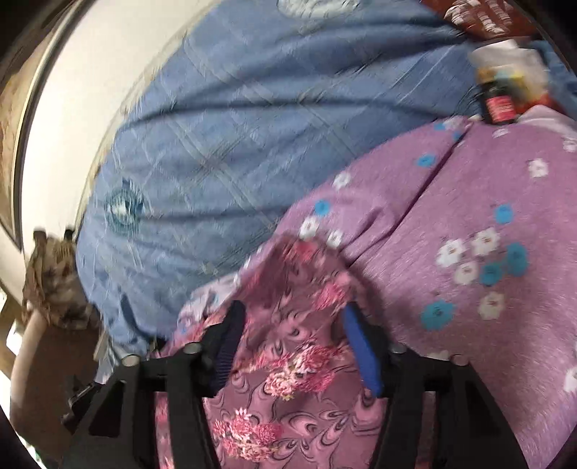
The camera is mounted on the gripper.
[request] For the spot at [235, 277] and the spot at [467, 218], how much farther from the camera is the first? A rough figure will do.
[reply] approximately 19cm
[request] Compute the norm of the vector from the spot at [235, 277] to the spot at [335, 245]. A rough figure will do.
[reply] approximately 19cm
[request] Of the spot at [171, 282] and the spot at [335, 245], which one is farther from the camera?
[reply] the spot at [171, 282]
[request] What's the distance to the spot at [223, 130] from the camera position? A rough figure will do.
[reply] approximately 26cm
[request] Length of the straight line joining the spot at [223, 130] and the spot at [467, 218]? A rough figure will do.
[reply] approximately 30cm
